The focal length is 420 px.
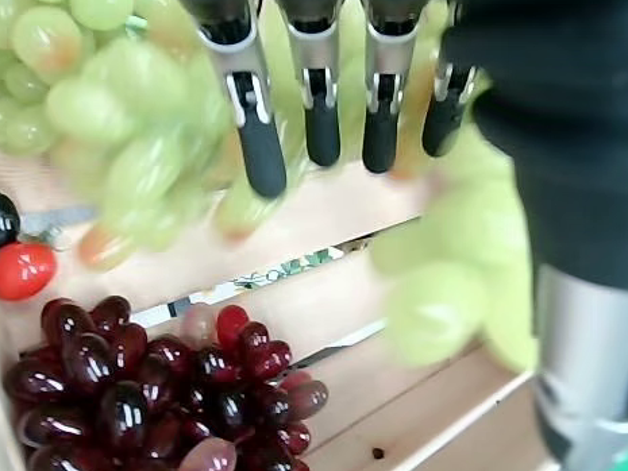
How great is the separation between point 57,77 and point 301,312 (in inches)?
8.34

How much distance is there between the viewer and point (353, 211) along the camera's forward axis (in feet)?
1.224

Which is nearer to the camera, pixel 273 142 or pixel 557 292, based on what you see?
pixel 557 292

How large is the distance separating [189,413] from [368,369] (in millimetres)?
147

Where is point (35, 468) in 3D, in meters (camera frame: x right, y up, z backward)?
(-0.104, -0.089, -0.169)

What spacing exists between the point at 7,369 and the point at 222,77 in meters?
0.196

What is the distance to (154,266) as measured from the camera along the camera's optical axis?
290mm

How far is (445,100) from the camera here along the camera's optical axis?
0.149 m

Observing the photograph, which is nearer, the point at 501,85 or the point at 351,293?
the point at 501,85

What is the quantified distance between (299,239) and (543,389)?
262 mm

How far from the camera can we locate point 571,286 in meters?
0.075

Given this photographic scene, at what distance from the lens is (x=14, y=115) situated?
21.9cm

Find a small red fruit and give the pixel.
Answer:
[22, 270]

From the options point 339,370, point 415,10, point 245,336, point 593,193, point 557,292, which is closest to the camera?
point 593,193

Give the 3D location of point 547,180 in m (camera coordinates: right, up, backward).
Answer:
(0.035, 0.008, -0.061)

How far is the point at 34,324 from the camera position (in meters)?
0.257

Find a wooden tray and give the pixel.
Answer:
(366, 433)

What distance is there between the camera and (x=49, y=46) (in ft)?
0.566

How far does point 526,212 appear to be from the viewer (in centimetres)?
7.1
